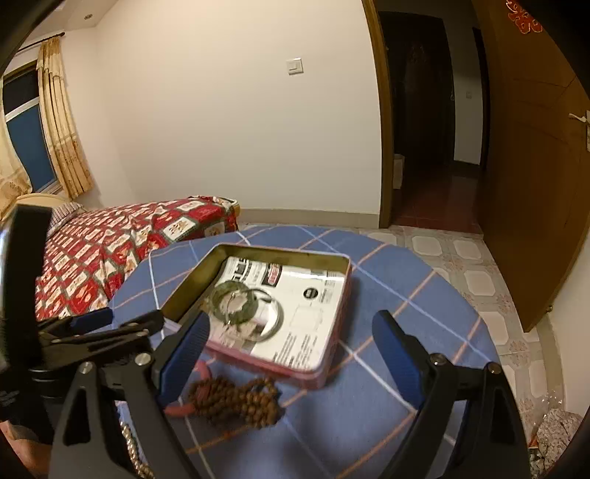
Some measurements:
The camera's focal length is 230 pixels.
1. Is the surface at column 428, row 165 nearer to the point the photo was taken from than the surface at column 465, row 233? True or false?
False.
2. Is it more than 10 inches from the camera to the surface at column 239, row 274? True or false?
True.
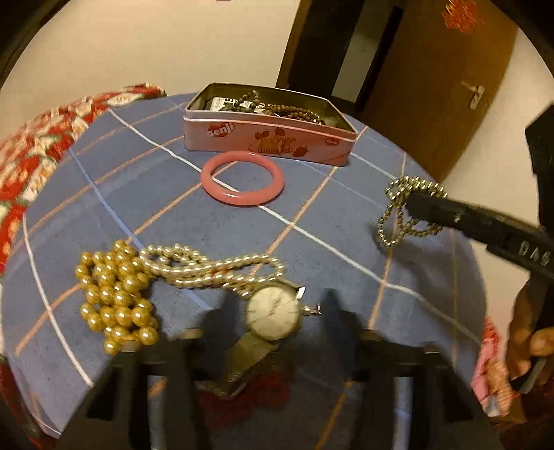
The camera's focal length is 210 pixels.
3. Is the surface at column 346, row 86 nearer to the point the photo was taken from than the surface at column 128, row 201? True or false?
False.
4. Is it more than 10 inches from the camera to the surface at column 281, row 210? True or false?
False.
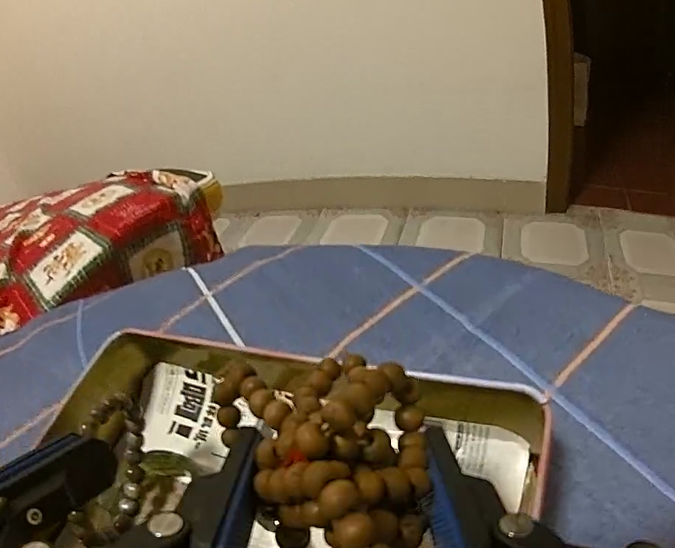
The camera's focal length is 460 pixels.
5. Is the surface at column 397, row 34 nearer to the point the photo was taken from than the surface at column 8, row 62? True or false?
True.
6. Is it more than 30 inches from the camera to the surface at column 243, row 206? True or false?
True.
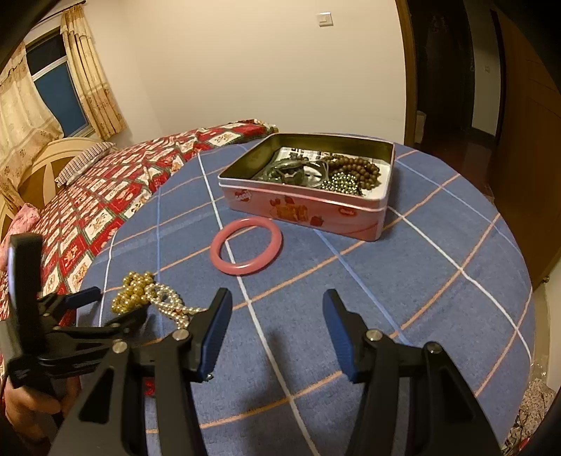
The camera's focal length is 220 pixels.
7. Is the surface at column 397, row 246 nearer to the point the photo was taken from than the surface at column 140, row 261? True or false?
True.
8. Is it more than 6 inches from the camera to the surface at column 144, row 285? True or false?
True.
